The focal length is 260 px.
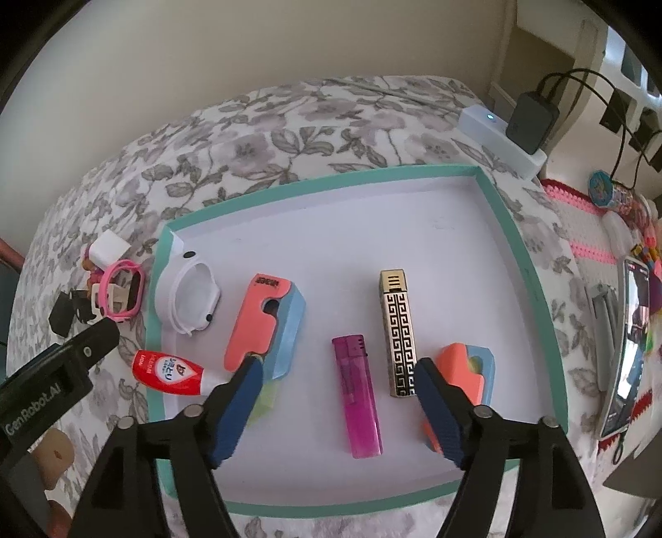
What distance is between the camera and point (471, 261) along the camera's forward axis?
7.06 inches

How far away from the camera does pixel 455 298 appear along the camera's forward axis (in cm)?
17.0

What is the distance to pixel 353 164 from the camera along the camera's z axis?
8.98 inches

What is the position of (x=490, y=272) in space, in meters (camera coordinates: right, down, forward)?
(0.123, -0.015, 0.174)

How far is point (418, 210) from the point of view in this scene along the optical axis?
0.199 metres

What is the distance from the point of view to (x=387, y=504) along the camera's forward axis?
10.8cm

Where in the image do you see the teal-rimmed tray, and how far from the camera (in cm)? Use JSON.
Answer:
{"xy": [524, 265], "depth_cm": 15.3}

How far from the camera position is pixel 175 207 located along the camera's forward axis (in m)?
0.236

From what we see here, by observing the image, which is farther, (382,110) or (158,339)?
(382,110)

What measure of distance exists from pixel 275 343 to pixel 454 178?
0.650 ft

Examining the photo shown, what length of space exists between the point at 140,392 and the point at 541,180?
1.622ft

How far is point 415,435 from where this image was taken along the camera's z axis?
0.463 ft

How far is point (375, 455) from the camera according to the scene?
0.132 metres

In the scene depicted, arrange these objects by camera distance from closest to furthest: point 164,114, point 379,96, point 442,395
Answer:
1. point 442,395
2. point 379,96
3. point 164,114

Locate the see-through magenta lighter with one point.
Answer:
[358,395]

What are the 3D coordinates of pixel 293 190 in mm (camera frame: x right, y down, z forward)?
(-33, -81, 190)

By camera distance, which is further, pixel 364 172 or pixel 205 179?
pixel 205 179

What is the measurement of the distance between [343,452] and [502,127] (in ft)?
1.176

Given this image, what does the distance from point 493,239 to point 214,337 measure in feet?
0.789
